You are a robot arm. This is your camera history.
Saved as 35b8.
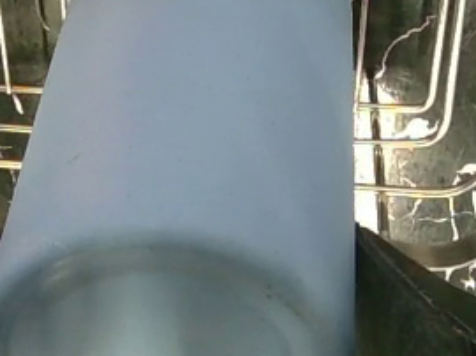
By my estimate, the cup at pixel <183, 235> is 4 in from the camera.
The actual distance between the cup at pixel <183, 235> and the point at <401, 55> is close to 9 in.
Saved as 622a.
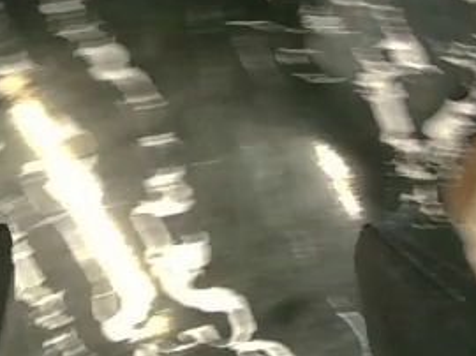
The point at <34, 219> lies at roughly 13 in from the camera.
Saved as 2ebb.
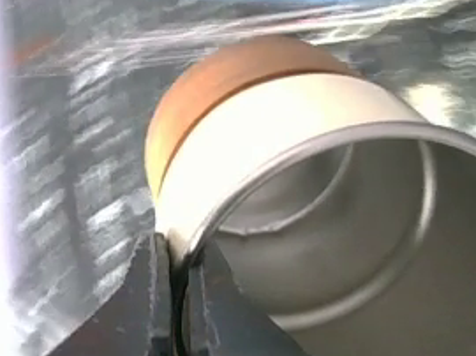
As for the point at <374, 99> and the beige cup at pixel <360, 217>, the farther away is the beige cup at pixel <360, 217>.
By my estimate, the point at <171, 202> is 5 in from the camera.
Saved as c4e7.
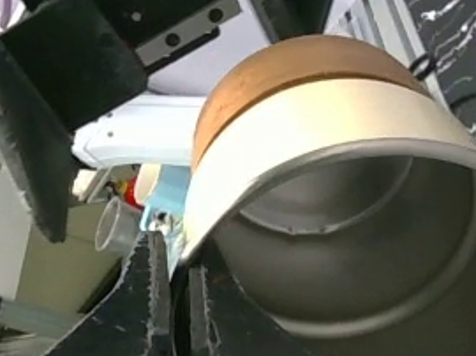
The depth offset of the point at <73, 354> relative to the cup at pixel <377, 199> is -4 in.
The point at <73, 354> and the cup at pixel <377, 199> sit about 5 in from each other.
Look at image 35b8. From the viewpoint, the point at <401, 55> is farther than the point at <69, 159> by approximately 7 in.
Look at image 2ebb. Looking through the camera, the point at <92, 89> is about 26 in away.
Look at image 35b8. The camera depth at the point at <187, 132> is 4 in.
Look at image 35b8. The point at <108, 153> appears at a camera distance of 4 in.
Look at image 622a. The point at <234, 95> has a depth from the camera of 12 in.
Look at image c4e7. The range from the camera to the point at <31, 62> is 11 in.
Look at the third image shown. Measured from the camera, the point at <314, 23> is 16 in away.
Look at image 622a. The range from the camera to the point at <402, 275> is 5 in.
